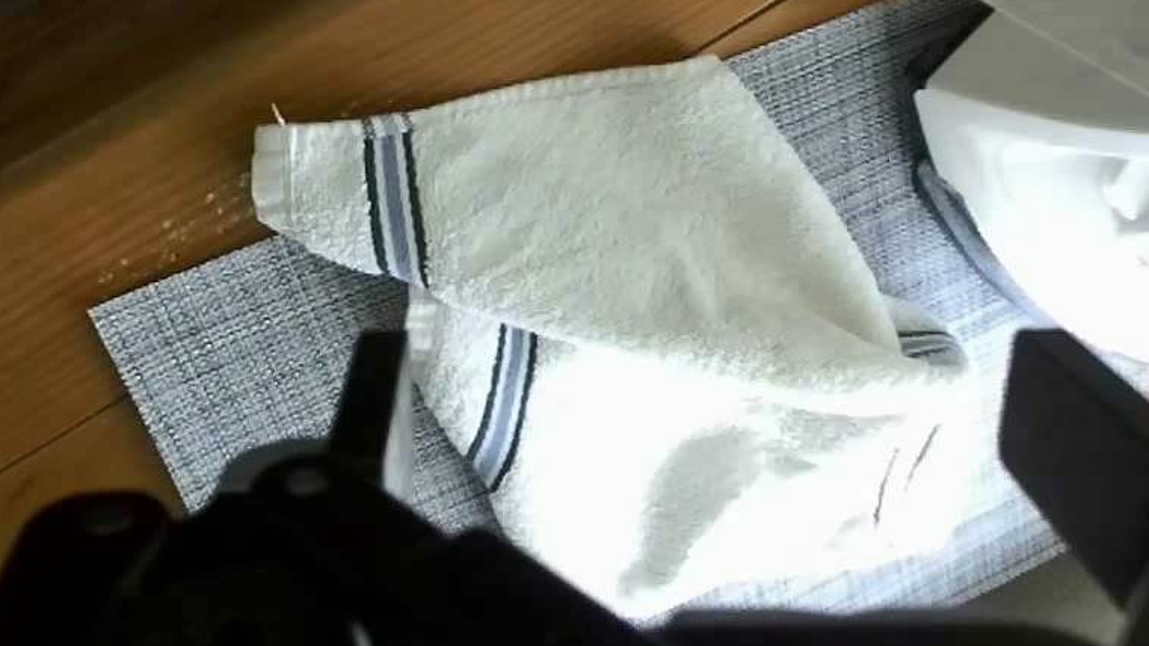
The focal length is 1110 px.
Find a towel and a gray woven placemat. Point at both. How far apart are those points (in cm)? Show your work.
Towel: at (720, 430), depth ≈ 45.6 cm
Gray woven placemat: at (231, 337), depth ≈ 38.6 cm
Offset in the image plane ≈ 19.0 cm
Depth offset = 45.6 − 38.6 = 7.0 cm
Straight-line distance = √(offset in the image plane² + depth offset²) = √(19.0² + 7.0²) = 20.2 cm
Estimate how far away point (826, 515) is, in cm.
50.5
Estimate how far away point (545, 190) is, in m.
0.38
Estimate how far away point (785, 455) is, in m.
0.47
